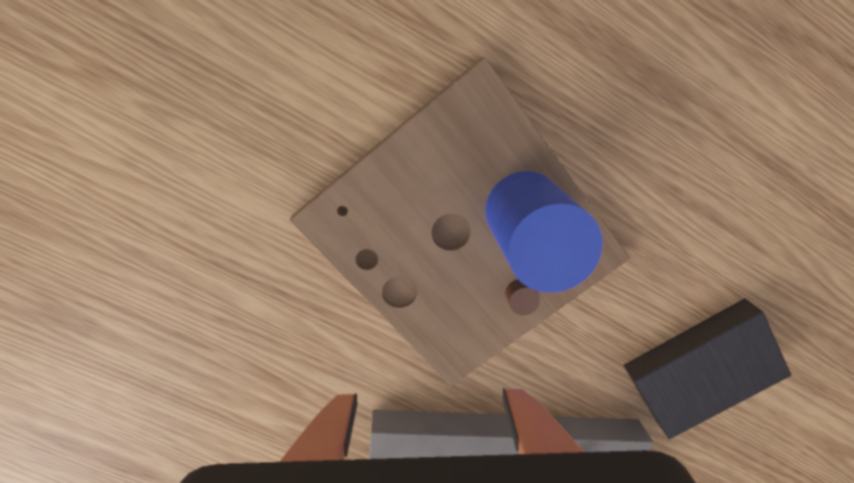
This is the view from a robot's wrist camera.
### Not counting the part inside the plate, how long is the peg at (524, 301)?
Around 1.2 cm

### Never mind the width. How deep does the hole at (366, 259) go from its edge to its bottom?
Around 0.7 cm

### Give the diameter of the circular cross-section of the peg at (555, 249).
Around 4.1 cm

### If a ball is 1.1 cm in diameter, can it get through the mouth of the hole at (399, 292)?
Yes

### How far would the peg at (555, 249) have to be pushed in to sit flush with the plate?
Around 6.0 cm

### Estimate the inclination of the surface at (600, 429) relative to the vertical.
Around 0°

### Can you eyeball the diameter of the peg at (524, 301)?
Around 1.7 cm

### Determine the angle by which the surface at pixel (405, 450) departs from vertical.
Around 90°

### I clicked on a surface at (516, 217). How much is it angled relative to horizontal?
Around 90°

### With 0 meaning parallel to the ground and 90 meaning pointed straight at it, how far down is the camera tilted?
Around 69°

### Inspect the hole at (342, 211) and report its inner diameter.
Around 0.6 cm

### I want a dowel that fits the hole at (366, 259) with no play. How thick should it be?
Around 1.2 cm

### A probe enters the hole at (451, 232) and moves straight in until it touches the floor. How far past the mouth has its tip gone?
Around 0.7 cm

